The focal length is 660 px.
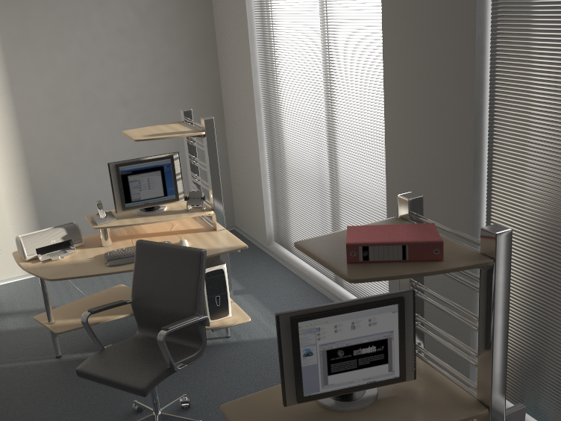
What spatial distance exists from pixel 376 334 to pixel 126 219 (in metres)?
2.81

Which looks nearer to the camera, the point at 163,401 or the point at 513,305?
the point at 513,305

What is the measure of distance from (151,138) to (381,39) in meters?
1.67

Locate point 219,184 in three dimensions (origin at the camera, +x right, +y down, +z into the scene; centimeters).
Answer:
(-44, -19, 477)

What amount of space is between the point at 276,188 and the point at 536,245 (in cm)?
302

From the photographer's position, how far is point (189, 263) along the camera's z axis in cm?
368

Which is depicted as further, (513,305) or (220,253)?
(220,253)

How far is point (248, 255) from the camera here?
20.6ft

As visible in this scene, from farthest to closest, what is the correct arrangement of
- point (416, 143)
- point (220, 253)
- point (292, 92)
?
point (292, 92), point (220, 253), point (416, 143)

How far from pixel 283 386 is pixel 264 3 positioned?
12.7 feet

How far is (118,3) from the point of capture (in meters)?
5.93

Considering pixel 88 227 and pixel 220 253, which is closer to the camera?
pixel 220 253

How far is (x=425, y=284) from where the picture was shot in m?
4.11

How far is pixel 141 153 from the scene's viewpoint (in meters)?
6.37

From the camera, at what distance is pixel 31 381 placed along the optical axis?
14.6 ft

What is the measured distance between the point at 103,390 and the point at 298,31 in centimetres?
307

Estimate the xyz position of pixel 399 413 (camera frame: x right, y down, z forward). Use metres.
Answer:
(0.43, 0.74, 2.41)

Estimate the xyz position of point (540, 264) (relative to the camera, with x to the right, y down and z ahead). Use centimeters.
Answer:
(128, 27, 331)

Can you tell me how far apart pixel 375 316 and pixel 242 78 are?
159 inches

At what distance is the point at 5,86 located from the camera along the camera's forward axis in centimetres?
568

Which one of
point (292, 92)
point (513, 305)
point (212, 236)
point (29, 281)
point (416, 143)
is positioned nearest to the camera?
point (513, 305)

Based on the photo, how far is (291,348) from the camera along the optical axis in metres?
2.35

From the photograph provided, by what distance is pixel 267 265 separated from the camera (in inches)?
237
